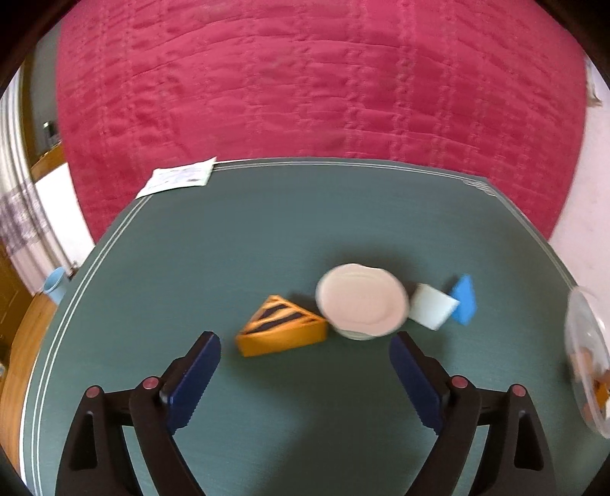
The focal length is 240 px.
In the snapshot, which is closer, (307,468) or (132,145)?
(307,468)

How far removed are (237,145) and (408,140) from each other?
359 mm

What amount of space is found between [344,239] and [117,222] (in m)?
0.350

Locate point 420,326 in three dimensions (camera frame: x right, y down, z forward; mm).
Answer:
(95, 48, 171)

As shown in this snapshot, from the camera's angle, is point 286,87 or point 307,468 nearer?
point 307,468

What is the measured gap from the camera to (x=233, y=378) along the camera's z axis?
14.2 cm

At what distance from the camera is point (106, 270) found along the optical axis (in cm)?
21.2

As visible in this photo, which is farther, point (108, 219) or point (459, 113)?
point (108, 219)

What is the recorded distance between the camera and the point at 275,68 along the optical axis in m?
0.319

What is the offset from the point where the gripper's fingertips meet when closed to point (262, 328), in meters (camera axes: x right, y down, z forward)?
(-0.026, 0.002, 0.009)

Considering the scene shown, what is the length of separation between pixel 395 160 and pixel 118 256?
1.729ft

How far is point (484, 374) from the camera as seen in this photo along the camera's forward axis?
0.134 m

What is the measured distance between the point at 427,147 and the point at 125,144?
27.82 inches

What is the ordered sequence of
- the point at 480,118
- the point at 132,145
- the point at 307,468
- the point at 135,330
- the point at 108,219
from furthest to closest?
the point at 108,219 → the point at 132,145 → the point at 480,118 → the point at 135,330 → the point at 307,468

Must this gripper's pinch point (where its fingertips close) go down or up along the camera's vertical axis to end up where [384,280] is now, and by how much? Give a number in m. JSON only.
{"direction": "up", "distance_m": 0.025}

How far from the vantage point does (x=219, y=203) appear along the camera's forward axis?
1.006 feet

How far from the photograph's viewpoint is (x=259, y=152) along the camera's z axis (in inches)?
17.07

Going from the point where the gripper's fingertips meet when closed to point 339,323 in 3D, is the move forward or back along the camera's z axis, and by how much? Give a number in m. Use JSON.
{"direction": "forward", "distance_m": 0.020}

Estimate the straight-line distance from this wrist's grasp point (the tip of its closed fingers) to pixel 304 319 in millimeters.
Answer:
13

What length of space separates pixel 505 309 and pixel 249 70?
54.4cm

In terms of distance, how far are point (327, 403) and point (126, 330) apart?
0.588 feet

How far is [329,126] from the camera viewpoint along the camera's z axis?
1.320 feet

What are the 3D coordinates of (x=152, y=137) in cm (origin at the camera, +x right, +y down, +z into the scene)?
(-34.5, -29.6, 38.6)

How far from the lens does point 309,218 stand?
27.7 centimetres

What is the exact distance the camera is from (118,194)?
46.6 cm

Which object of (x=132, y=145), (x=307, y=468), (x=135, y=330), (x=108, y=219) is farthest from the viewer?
(x=108, y=219)

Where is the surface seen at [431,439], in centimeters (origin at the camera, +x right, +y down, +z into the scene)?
(8.3, 11.3, 10.6)
